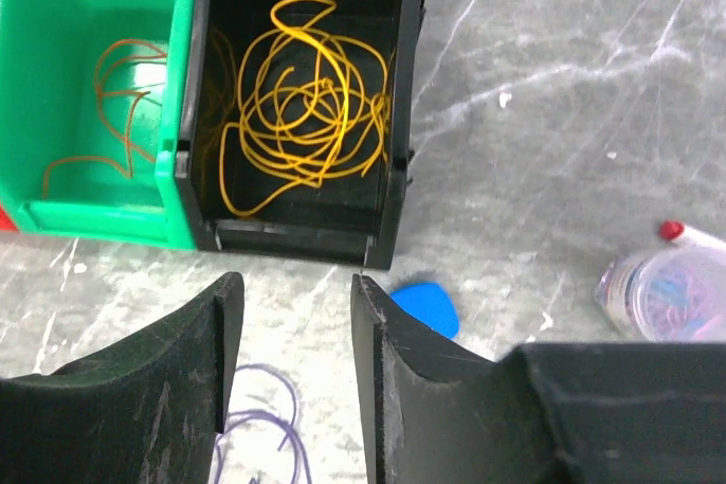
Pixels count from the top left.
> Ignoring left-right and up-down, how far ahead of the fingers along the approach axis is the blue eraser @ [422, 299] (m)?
0.067 m
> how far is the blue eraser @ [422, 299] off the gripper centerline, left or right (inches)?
2.8 in right
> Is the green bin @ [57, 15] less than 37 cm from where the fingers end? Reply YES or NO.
YES
